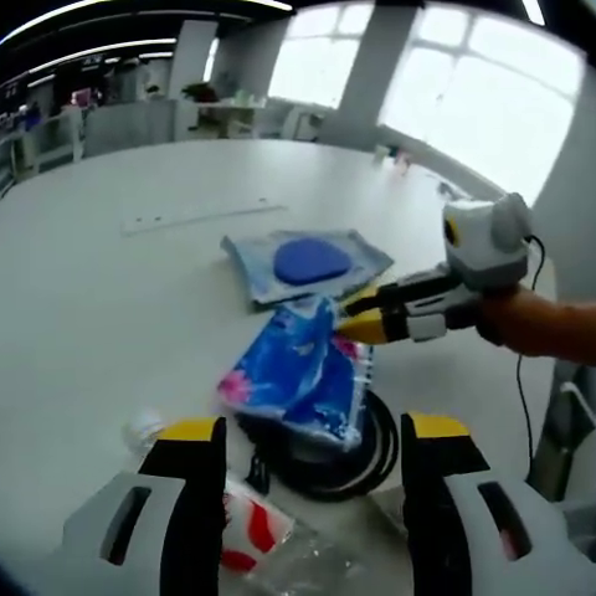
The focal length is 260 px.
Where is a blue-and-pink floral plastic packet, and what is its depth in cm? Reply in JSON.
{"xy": [302, 375], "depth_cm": 19.8}
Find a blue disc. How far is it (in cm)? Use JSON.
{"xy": [304, 261], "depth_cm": 33.4}
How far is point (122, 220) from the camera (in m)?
0.33
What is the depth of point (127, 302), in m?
0.24
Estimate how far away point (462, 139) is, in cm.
164.6
